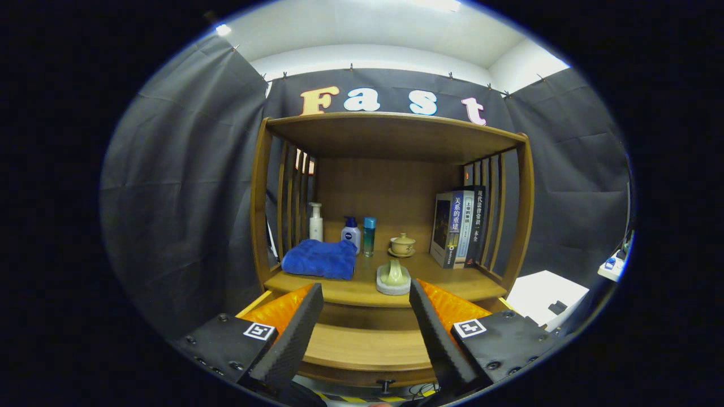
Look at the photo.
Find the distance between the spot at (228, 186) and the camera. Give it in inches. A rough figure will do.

Close to 33 in.

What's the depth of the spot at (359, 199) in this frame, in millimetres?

About 672 mm from the camera.

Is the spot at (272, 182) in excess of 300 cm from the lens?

No.

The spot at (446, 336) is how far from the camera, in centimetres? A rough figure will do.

The spot at (446, 336) sits about 6 cm away.

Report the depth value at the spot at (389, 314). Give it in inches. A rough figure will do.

I'd estimate 16 in.

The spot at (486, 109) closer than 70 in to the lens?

Yes.

